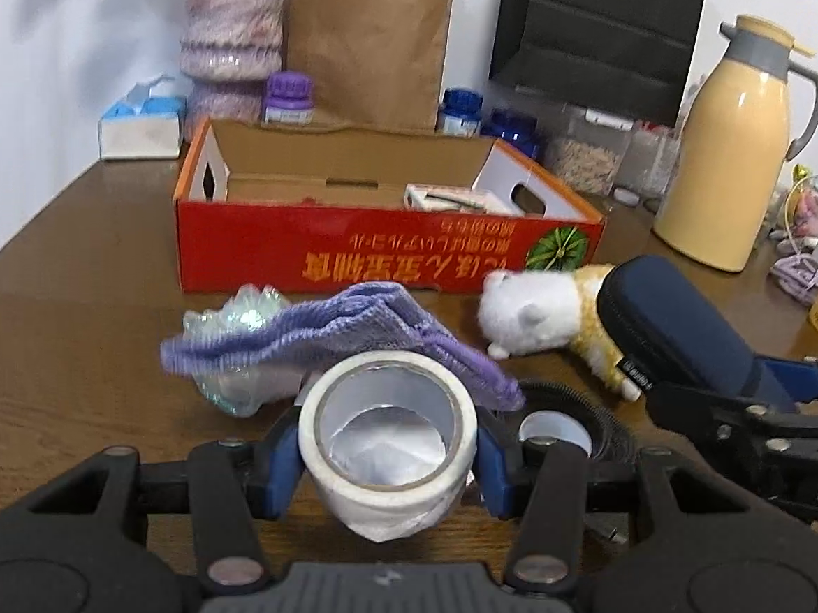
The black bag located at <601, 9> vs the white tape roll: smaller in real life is the white tape roll.
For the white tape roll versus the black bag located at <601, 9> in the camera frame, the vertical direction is down.
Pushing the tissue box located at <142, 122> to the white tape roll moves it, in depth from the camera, closer
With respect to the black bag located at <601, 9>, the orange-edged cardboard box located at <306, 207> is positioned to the left in the frame.
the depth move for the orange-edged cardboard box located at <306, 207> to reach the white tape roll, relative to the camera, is closer
